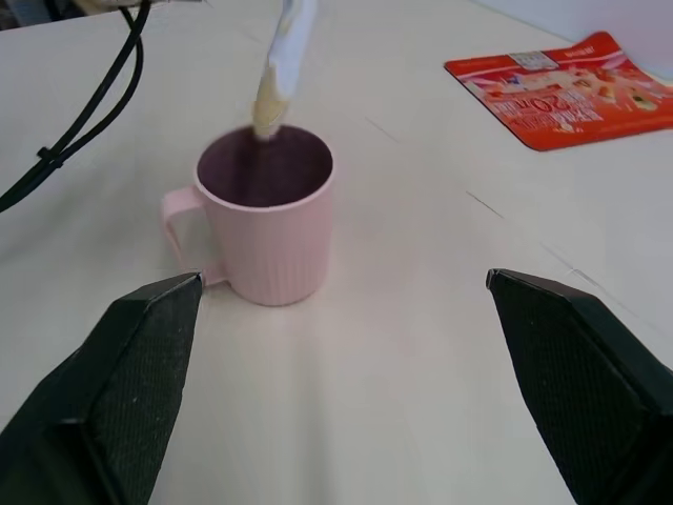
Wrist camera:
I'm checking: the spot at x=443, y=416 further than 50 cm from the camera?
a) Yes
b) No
b
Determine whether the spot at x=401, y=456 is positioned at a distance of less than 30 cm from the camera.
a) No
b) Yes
b
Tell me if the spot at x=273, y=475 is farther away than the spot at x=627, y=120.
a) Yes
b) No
b
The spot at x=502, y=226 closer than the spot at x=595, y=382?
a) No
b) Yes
a
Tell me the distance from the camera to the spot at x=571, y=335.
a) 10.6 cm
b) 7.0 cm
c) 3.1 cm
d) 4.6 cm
b
